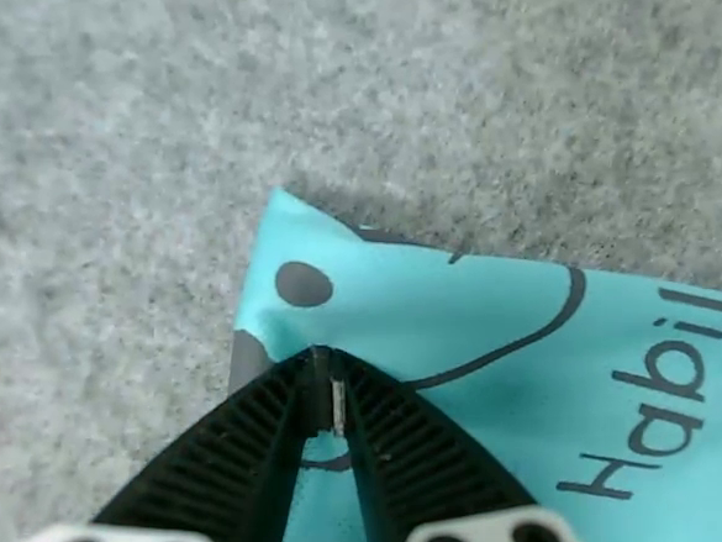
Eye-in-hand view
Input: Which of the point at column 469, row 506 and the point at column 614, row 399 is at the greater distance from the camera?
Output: the point at column 614, row 399
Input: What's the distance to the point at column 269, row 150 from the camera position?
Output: 11.4 cm
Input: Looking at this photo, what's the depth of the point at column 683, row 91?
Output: 12.4 cm
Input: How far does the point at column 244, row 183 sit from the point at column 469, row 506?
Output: 7.3 cm
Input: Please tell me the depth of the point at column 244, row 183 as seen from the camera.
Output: 11.5 cm
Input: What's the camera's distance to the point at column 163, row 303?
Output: 12.0 cm
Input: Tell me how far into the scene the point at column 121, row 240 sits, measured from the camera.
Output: 11.5 cm
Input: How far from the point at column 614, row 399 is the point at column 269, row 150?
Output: 9.4 cm
